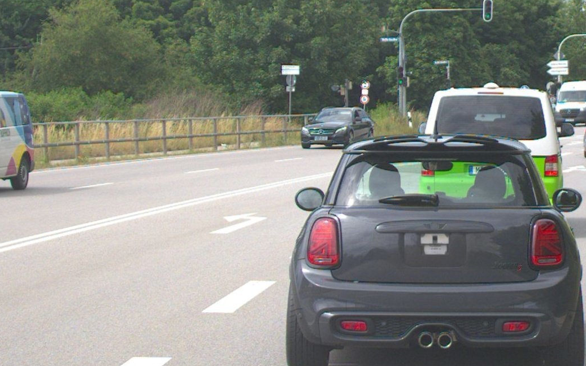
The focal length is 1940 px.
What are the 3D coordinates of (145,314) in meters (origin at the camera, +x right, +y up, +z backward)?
(-1.15, -1.02, -15.18)

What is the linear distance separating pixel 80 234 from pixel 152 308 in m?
9.33

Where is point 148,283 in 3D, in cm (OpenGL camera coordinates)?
(-133, -93, -1805)

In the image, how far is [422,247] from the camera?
10.5m

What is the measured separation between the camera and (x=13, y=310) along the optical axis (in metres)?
15.4

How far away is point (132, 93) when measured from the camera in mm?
79085

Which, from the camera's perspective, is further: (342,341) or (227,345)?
(227,345)

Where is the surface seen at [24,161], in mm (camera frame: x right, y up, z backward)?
(-5166, 407, -37546)

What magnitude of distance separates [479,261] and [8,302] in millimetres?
6398

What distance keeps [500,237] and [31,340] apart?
4.14m

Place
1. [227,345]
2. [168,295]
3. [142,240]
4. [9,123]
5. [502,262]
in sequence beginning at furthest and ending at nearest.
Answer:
1. [9,123]
2. [142,240]
3. [168,295]
4. [227,345]
5. [502,262]

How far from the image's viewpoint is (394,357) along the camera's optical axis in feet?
34.6

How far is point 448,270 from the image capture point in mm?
10551

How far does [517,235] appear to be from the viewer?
34.2ft

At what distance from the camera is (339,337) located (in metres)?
10.5

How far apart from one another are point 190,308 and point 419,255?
17.3 ft

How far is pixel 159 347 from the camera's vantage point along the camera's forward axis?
13.1m

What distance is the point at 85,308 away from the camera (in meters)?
15.6

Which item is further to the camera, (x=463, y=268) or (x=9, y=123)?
(x=9, y=123)

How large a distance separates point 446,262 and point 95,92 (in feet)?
226

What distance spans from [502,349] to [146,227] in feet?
52.7

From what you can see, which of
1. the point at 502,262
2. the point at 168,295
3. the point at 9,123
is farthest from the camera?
the point at 9,123

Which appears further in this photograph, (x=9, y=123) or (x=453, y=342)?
(x=9, y=123)
